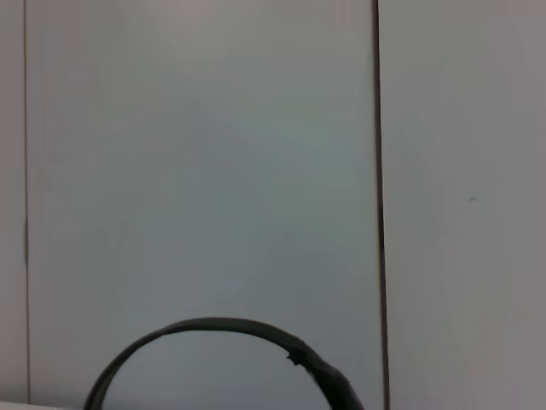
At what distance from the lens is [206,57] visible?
1.694 feet

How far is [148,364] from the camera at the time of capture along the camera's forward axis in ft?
1.744

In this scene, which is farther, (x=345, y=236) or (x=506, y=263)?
(x=345, y=236)

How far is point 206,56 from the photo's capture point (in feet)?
1.693

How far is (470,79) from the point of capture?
0.432 m

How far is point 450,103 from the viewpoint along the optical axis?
1.435ft

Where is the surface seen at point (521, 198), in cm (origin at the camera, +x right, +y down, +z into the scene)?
(19.5, -0.6, 41.9)

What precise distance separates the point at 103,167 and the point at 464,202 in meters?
0.365

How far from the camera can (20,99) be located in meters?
0.591

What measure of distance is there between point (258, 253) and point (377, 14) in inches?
9.51

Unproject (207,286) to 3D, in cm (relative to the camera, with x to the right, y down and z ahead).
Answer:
(-7.0, 7.9, 51.2)

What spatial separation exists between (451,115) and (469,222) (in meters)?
0.091

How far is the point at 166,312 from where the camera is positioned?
0.526 meters

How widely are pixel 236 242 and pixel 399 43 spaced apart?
23.5cm

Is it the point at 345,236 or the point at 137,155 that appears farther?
the point at 137,155

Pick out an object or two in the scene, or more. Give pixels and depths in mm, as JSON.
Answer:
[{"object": "arch", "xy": [218, 342], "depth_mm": 506}]

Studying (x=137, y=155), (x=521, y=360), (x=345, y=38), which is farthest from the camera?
(x=137, y=155)

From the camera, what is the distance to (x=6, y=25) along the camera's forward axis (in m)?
0.600
